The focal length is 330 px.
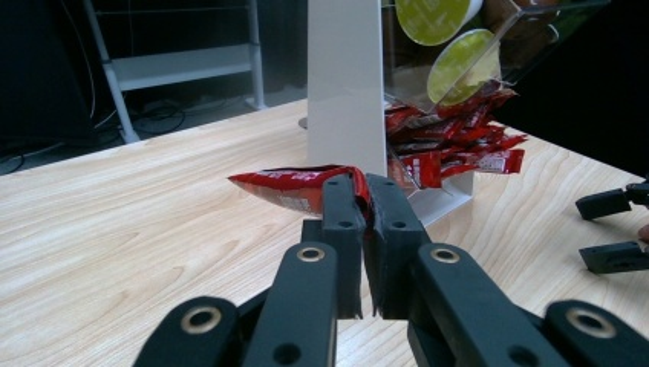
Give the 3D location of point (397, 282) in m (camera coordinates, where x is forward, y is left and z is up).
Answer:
(0.081, -0.018, -0.024)

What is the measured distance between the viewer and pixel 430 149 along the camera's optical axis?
0.257 metres

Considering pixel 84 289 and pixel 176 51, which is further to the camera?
pixel 176 51

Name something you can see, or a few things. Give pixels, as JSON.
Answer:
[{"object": "red foil sachet", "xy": [296, 185]}]

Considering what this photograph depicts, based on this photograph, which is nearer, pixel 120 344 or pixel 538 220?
pixel 120 344

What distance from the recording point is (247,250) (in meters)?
0.293

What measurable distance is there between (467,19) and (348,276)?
177mm

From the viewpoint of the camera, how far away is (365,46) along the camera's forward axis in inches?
9.34

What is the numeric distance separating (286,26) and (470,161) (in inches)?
83.21

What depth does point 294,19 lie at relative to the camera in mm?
2093

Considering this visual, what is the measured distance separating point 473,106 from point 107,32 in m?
1.892

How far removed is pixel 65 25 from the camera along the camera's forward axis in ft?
4.239

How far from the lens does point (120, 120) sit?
158.8cm

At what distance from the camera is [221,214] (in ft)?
1.074

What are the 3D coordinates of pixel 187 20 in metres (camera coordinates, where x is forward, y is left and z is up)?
(1.786, 0.743, 0.884)

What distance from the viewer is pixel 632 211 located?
0.365 meters

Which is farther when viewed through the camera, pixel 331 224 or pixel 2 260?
pixel 2 260

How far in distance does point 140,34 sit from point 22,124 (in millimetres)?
685
